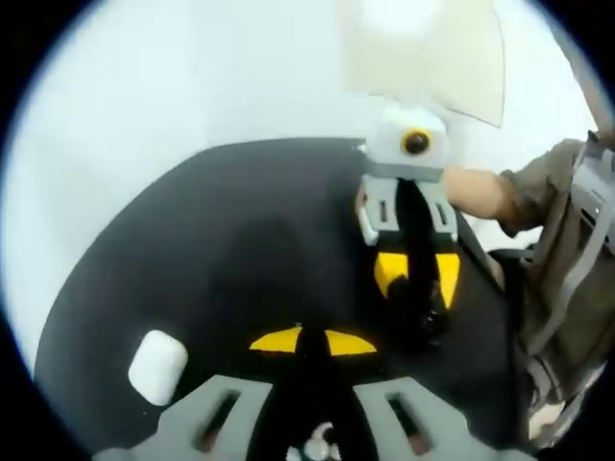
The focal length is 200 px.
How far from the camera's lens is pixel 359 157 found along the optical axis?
0.41 meters

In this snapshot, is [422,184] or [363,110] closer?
[422,184]

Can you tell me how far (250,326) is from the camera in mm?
139

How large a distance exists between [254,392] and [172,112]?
727 millimetres

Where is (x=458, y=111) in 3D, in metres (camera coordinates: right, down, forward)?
(0.486, -0.421, 0.462)

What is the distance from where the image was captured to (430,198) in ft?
0.54

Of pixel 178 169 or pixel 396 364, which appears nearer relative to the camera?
pixel 396 364

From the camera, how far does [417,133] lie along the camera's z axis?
13.3 cm

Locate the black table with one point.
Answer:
(211, 250)

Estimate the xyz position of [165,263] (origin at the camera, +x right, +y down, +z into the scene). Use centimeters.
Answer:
(-17.5, 3.2, 18.9)

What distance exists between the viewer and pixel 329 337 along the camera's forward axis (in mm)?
96

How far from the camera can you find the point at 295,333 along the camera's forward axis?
101 millimetres

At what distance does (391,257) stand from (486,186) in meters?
0.24

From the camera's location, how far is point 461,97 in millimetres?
423

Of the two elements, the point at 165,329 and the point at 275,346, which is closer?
the point at 275,346

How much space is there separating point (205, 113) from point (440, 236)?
0.79 metres

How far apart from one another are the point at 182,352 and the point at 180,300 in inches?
2.36

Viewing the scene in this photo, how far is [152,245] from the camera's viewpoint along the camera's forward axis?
0.21 metres
